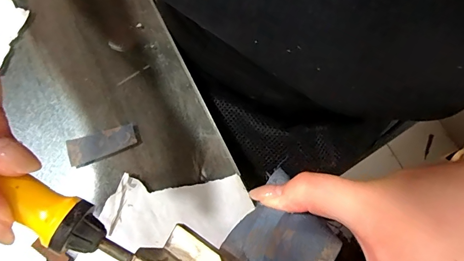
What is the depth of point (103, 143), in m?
0.310
